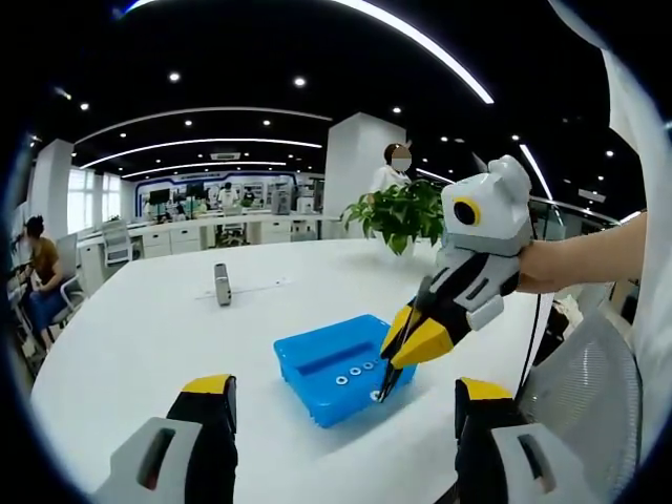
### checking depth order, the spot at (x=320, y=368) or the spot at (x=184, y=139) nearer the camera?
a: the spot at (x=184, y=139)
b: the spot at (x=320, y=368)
b

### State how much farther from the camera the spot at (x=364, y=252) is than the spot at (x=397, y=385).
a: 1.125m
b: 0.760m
b

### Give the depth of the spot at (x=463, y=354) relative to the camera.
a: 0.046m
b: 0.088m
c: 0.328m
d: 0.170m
c

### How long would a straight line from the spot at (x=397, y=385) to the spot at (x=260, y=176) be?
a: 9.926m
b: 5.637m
b

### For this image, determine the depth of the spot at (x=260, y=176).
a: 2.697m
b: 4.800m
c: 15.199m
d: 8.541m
b

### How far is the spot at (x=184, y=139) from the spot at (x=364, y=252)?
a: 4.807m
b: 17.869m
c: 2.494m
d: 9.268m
a

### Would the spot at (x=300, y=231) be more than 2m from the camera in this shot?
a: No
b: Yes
b

